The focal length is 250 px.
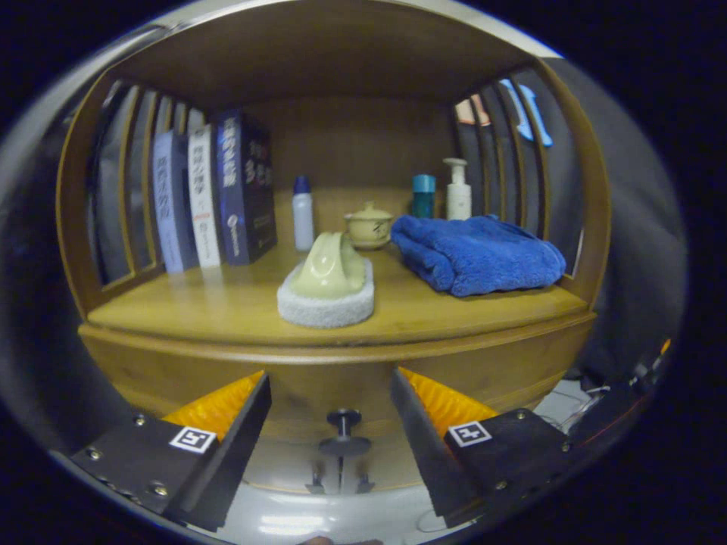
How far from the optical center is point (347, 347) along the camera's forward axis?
156 mm

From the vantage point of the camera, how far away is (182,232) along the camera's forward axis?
29.7 centimetres

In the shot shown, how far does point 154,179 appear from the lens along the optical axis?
245 mm

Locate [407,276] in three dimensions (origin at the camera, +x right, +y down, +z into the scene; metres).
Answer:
(0.049, 0.005, 0.271)

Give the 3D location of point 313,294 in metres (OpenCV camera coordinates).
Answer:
(-0.034, 0.017, 0.165)

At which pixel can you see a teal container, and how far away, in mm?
(422, 195), 399 mm

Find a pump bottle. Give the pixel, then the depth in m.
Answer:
[457,189], 0.406 m

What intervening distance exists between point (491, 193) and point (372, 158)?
0.240 meters

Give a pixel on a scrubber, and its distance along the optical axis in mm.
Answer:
(327,284), 167 mm

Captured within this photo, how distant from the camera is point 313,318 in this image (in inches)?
6.42

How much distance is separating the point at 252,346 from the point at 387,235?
30.3cm

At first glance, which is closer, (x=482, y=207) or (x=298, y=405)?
(x=298, y=405)

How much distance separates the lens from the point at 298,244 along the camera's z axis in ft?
1.311

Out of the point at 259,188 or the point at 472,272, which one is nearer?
the point at 472,272

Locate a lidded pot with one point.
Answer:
(369, 225)

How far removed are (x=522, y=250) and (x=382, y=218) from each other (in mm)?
224

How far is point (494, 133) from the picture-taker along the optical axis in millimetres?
316

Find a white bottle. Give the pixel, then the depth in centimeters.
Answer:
[303,213], 38.0 centimeters

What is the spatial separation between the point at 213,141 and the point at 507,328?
17.16 inches

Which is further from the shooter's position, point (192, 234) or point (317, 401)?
point (192, 234)

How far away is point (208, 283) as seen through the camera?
253 mm

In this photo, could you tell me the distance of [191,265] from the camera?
1.058ft

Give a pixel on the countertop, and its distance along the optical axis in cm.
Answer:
(219, 310), 18.6 cm
